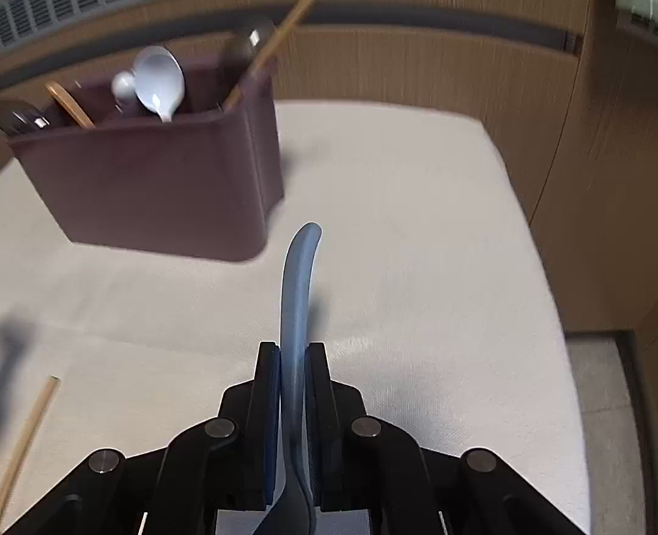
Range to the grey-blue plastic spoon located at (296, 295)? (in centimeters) Around 12.2 centimeters.
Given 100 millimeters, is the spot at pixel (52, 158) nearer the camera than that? No.
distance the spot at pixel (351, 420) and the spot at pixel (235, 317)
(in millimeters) They're about 135 millimeters apart.
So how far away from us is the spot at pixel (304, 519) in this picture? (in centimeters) Its depth is about 9.0 centimeters.
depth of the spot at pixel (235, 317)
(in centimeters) It's 20.5 centimeters away.
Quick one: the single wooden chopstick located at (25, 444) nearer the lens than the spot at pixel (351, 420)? No.
